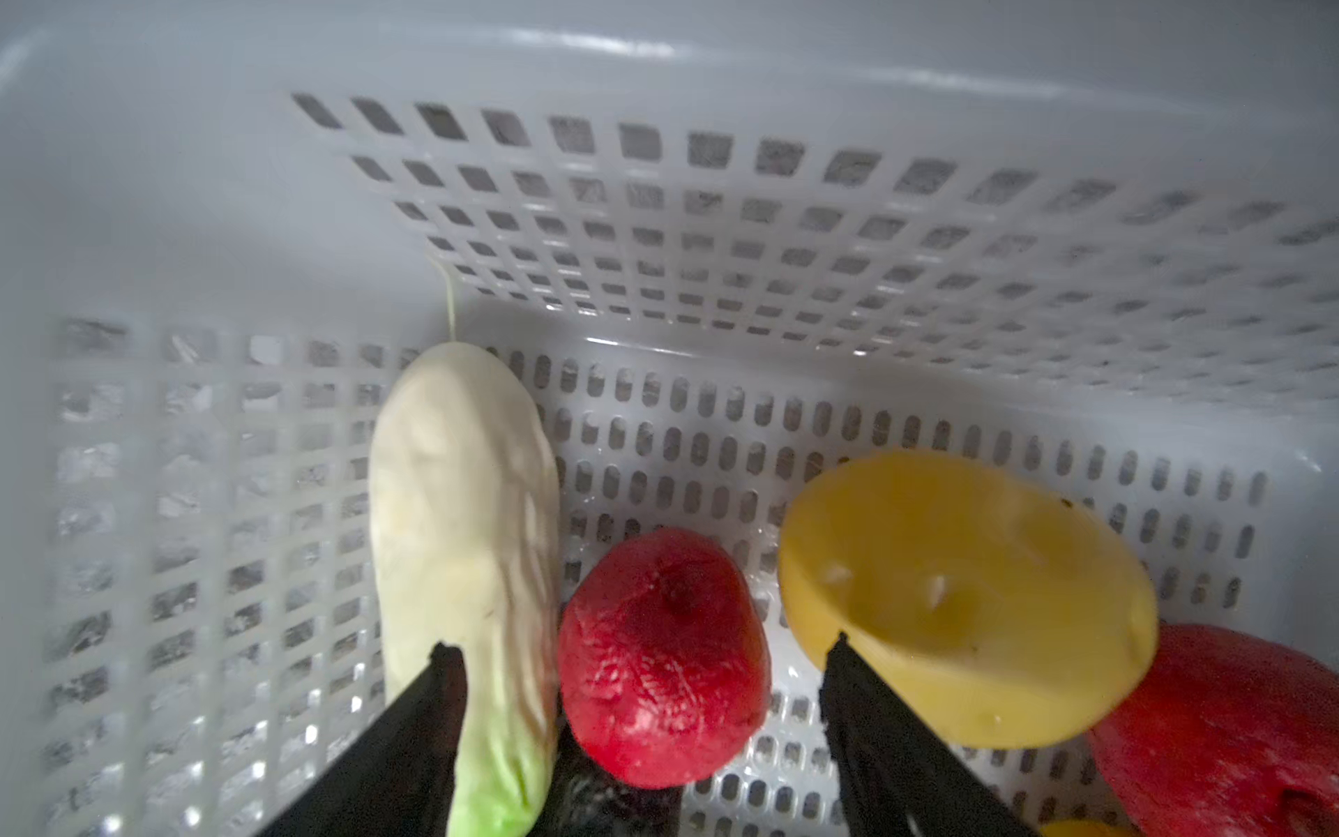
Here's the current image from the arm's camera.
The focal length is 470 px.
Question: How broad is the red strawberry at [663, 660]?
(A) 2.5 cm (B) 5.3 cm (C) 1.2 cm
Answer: B

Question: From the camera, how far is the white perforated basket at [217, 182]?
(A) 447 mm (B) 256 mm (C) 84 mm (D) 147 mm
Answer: C

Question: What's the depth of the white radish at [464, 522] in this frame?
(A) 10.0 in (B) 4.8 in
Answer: B

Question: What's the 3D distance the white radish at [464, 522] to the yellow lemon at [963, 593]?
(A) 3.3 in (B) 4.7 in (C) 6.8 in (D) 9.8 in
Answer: B

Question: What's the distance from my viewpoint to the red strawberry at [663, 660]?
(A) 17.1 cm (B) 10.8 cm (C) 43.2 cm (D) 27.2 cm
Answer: B

